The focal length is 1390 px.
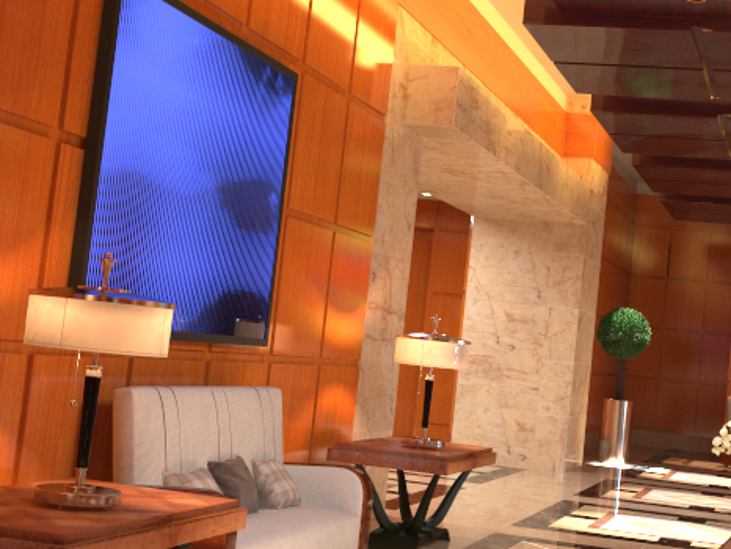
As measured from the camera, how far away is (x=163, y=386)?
5.90 meters

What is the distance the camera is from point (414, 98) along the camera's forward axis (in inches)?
380

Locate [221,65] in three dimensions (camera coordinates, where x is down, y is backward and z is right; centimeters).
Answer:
(-97, -649, -66)

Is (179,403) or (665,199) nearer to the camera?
(179,403)

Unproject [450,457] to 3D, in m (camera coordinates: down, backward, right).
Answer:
(1.05, -8.03, 0.50)

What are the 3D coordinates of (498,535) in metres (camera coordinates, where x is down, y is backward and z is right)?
(1.76, -9.40, 0.90)

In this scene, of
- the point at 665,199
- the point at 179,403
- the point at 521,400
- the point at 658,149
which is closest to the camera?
the point at 179,403

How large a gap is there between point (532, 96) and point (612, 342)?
15.6ft

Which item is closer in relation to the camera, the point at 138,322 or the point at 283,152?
the point at 138,322

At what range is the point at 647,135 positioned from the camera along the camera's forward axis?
12.3m

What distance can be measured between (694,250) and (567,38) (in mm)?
13515

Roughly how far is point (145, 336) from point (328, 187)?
153 inches

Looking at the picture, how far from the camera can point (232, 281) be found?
684 cm

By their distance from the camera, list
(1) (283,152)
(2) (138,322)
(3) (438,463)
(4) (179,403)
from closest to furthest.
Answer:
(2) (138,322) → (4) (179,403) → (1) (283,152) → (3) (438,463)

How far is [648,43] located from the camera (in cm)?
874

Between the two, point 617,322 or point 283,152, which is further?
point 617,322

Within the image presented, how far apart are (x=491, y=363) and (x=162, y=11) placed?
33.5 feet

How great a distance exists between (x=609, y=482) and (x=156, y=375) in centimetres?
908

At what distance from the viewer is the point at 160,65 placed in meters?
5.91

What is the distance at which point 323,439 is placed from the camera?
27.9ft

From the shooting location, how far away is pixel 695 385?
70.9 feet

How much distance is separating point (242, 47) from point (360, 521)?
2.37m

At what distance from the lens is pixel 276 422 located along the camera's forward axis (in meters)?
6.89
